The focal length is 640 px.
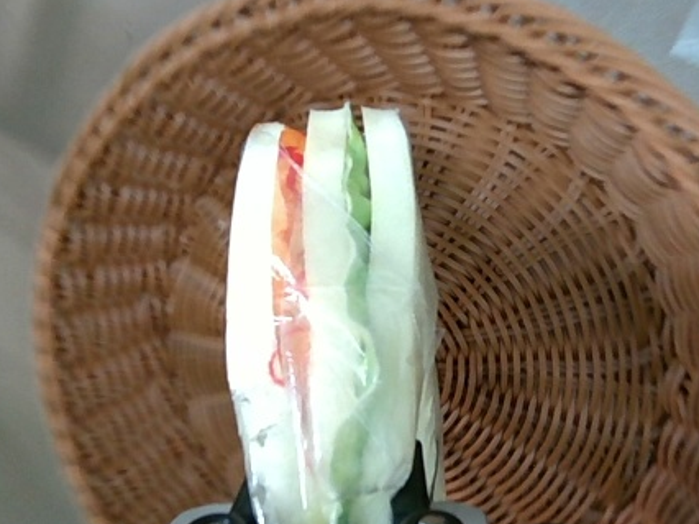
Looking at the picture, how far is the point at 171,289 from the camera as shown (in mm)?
308

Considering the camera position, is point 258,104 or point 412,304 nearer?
point 412,304

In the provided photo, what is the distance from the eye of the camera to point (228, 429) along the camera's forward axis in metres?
0.307

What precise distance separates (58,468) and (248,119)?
0.794 ft

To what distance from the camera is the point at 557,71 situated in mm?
189

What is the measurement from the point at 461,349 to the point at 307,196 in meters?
0.145

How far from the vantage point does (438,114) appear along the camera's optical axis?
0.248m

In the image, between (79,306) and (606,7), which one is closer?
(606,7)

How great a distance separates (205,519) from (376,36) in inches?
6.55

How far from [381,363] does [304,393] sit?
16 millimetres

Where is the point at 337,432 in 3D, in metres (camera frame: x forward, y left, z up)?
(0.119, 0.002, -0.032)

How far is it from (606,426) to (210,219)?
188 millimetres

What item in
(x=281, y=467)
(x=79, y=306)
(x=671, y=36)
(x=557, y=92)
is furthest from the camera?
(x=79, y=306)

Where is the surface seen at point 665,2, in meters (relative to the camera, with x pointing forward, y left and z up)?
(0.222, -0.115, 0.095)

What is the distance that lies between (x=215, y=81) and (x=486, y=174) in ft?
0.360

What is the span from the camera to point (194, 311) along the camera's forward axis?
302 millimetres

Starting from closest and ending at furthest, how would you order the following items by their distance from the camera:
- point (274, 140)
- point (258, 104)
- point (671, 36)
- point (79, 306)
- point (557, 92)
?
point (274, 140), point (557, 92), point (671, 36), point (258, 104), point (79, 306)

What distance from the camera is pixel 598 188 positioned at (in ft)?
0.757

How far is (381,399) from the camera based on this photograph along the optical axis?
12.3 centimetres

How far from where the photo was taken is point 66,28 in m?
0.319

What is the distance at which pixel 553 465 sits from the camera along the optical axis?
0.833 feet

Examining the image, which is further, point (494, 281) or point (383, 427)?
point (494, 281)

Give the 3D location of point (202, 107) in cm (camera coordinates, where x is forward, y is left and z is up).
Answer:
(25.4, 5.8, 6.2)
